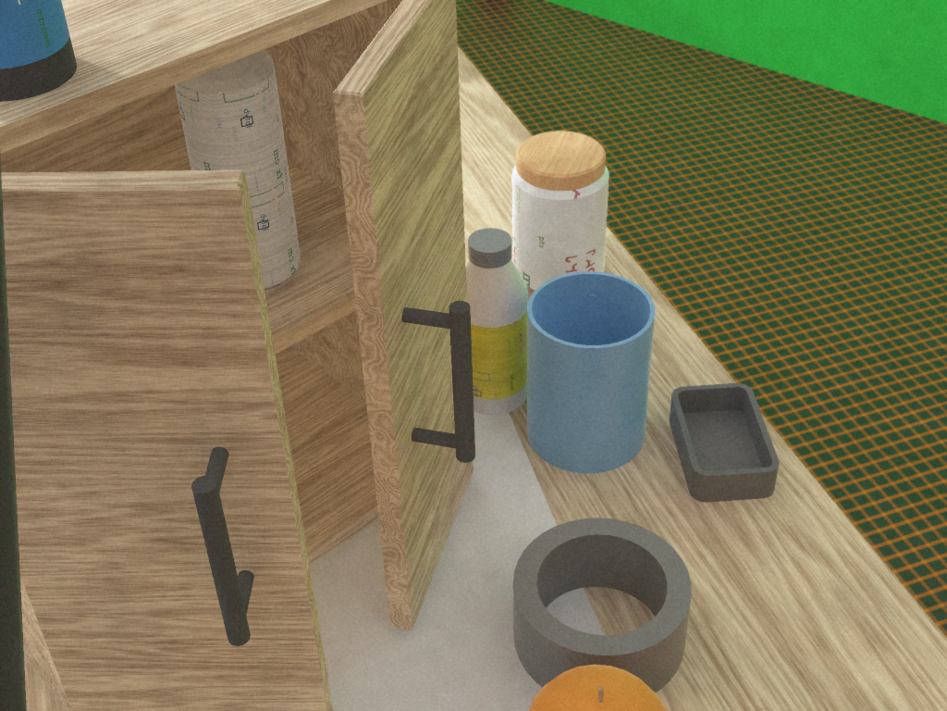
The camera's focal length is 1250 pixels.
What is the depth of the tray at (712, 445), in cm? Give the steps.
Real size ≈ 6.3 cm
Endpoints: (679, 455), (766, 430)
Size in pixels = sqrt((766 - 679)^2 + (455 - 430)^2) = 91 px
Distance = focal length * real size / size in pixels = 1250 * 6.3 / 91 = 86.5 cm
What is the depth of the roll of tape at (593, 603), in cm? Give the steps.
Real size ≈ 10.0 cm
Endpoints: (513, 599), (689, 608)
Size in pixels = sqrt((689 - 513)^2 + (608 - 599)^2) = 176 px
Distance = focal length * real size / size in pixels = 1250 * 10.0 / 176 = 71.0 cm
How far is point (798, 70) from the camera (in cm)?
322.7
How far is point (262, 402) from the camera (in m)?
0.55
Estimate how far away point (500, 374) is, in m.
0.90
